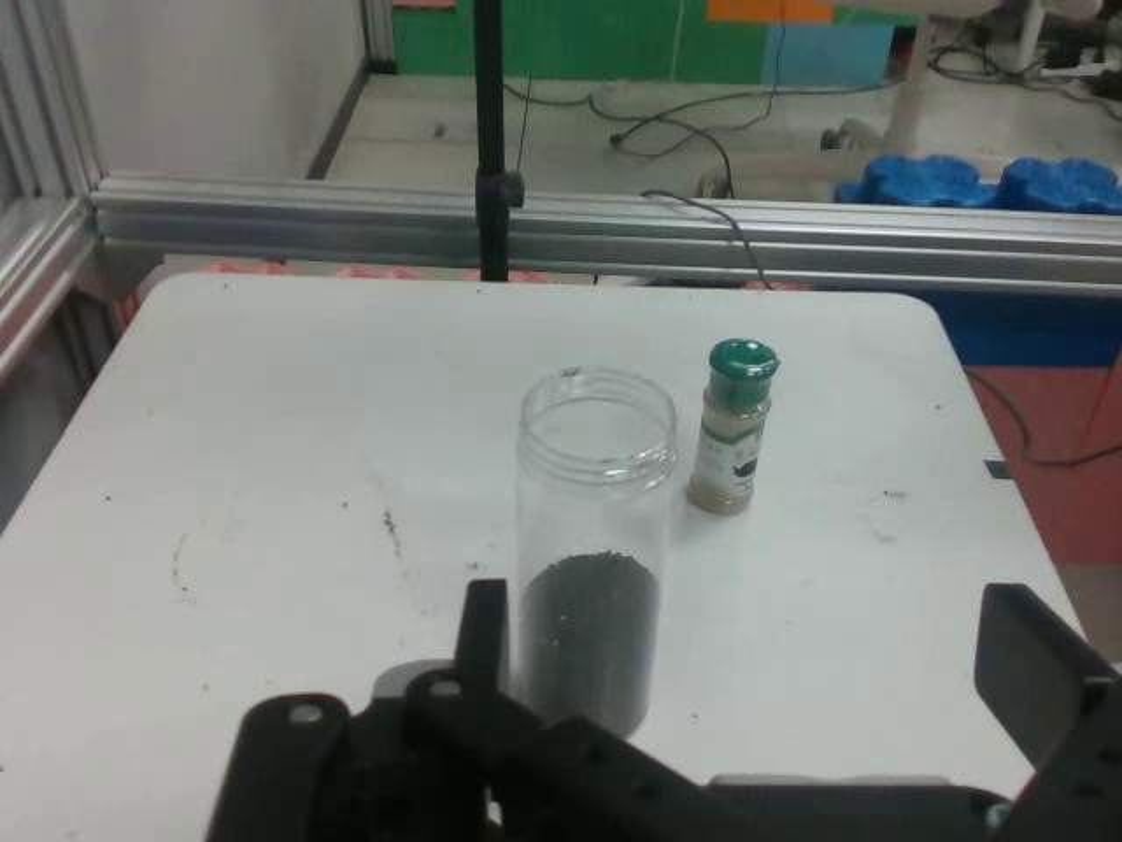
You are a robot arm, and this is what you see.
Would a ruler show the green cap as wider than 0.05 meters? (yes/no)
No
How far is the jar at (596, 546) located from the green cap at (744, 365)?
About 0.194 meters
